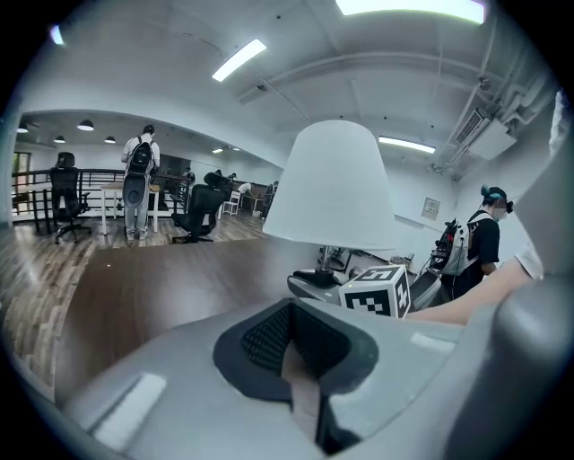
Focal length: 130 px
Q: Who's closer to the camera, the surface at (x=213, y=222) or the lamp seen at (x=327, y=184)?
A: lamp seen at (x=327, y=184)
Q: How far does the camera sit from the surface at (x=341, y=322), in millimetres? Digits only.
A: 66
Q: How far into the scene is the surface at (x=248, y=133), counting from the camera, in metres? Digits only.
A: 3.282
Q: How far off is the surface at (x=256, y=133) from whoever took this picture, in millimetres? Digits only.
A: 3430
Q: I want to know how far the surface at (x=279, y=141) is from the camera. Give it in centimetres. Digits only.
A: 414.7
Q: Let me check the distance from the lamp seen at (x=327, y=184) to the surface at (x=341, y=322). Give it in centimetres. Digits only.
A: 14.8
